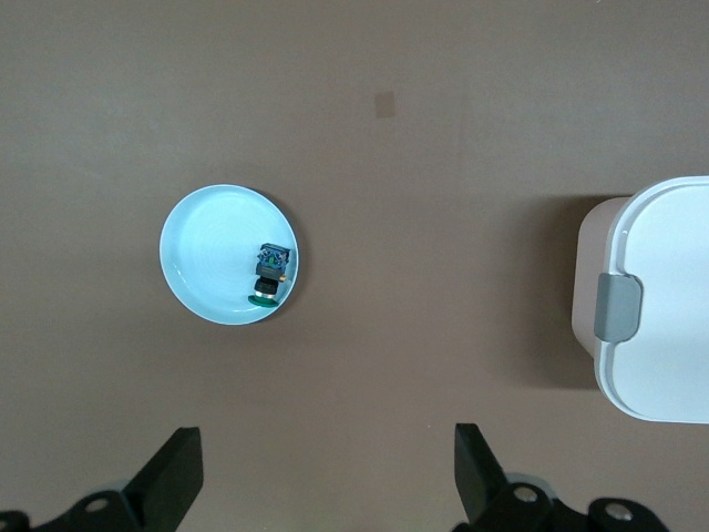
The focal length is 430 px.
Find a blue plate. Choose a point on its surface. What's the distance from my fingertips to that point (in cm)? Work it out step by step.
Where the fingertips would meet: pixel (331, 433), depth ≈ 16.4 cm
Blue plate: pixel (193, 238), depth ≈ 57.3 cm
Forward = object depth - fingertip depth = 57.3 - 16.4 = 40.9 cm
Right of the fingertips ≈ -21.0 cm
Down from the fingertips ≈ -10.5 cm
Total distance = √(forward² + right² + down²) = √(40.9² + (-21.0)² + (-10.5)²) = 47.2 cm
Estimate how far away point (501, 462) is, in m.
0.604
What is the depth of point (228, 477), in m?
0.642
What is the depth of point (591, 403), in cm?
57.8
